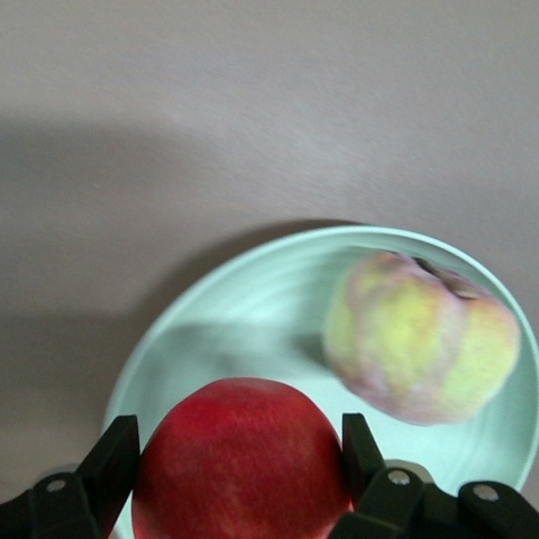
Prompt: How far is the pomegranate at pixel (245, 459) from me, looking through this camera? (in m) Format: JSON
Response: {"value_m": 0.130}

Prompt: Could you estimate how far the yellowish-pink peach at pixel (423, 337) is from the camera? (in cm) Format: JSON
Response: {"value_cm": 15.3}

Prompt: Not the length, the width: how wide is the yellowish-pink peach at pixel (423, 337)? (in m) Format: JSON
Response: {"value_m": 0.071}

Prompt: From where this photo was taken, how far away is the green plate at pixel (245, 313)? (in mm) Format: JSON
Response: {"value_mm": 200}

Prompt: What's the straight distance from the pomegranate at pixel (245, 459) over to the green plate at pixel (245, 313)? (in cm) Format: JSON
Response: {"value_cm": 7.9}

